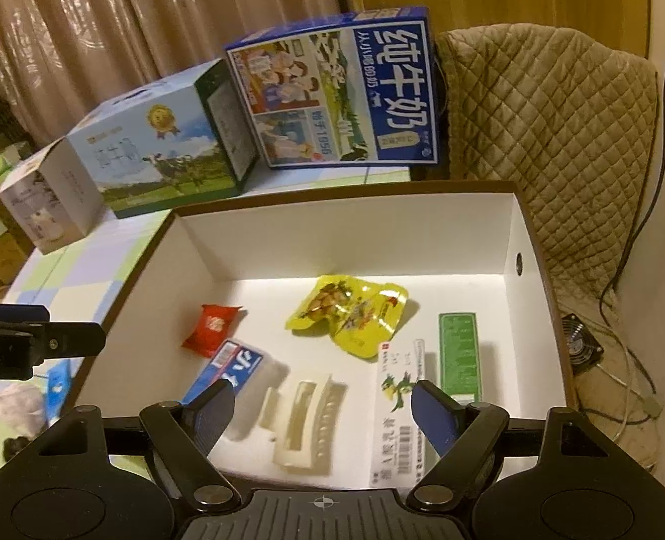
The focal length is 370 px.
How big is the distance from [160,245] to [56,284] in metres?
0.382

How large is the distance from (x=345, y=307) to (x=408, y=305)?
6.3 centimetres

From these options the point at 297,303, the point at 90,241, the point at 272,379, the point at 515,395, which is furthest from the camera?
the point at 90,241

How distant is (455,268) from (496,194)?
3.92 inches

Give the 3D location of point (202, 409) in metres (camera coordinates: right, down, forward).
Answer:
(-0.037, 0.039, 0.097)

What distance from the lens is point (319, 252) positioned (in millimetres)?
390

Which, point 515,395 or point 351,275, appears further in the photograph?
point 351,275

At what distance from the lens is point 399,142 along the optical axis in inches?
20.28

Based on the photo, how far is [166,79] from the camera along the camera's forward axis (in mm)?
514

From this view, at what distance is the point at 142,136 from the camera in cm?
50.3

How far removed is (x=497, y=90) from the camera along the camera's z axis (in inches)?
18.87

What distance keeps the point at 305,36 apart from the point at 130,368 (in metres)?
0.440

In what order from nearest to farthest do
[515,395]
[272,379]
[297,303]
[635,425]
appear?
[515,395], [272,379], [297,303], [635,425]

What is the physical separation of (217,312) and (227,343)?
0.179 ft

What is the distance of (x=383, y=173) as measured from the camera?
21.33 inches

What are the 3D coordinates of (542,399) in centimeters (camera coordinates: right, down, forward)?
(14.0, 8.3, 21.1)

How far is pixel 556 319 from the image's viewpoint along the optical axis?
7.99 inches

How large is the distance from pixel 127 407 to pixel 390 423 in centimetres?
23.0

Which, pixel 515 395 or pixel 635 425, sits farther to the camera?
pixel 635 425

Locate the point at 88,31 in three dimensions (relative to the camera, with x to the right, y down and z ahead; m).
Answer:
(-1.015, -1.043, 1.106)

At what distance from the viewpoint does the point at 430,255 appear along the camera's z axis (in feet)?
1.200

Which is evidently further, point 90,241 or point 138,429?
point 90,241

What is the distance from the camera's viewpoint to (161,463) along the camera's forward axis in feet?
0.213
